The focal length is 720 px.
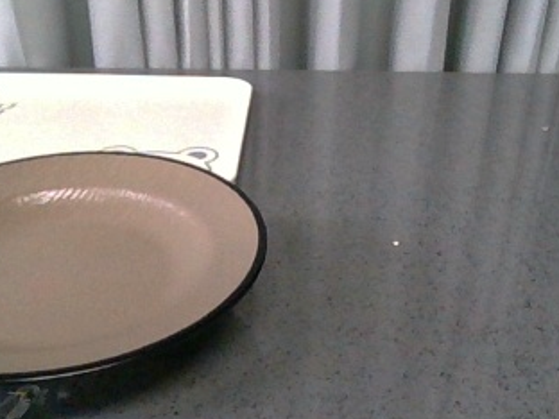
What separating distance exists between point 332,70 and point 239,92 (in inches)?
5.70

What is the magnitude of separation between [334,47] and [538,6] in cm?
22.3

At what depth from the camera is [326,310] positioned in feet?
1.32

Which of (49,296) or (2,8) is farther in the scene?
(2,8)

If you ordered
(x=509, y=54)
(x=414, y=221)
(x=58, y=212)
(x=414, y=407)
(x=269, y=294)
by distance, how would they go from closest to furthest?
1. (x=414, y=407)
2. (x=269, y=294)
3. (x=58, y=212)
4. (x=414, y=221)
5. (x=509, y=54)

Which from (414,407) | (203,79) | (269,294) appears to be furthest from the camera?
(203,79)

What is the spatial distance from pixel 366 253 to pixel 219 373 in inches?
5.79

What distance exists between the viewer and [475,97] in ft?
2.38

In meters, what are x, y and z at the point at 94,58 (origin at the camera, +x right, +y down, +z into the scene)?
(-0.213, -0.173, 0.825)

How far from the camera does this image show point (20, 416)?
0.285 feet

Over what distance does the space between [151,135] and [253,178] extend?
0.394 feet

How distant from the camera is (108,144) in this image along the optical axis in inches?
24.01

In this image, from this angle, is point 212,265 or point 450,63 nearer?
point 212,265

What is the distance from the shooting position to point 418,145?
61.9 centimetres

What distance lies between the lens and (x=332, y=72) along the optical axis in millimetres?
790

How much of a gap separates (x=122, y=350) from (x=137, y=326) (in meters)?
0.04

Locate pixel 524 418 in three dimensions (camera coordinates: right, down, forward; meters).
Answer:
(0.113, 0.097, 0.326)

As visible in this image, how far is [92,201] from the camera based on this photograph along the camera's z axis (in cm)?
45.3

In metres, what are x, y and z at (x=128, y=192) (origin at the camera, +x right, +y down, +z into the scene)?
(-0.096, -0.010, 0.454)

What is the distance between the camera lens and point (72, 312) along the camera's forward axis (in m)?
0.37

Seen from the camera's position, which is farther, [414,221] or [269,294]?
[414,221]

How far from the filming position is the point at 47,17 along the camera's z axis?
798 millimetres

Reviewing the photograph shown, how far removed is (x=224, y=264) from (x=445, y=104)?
409 millimetres
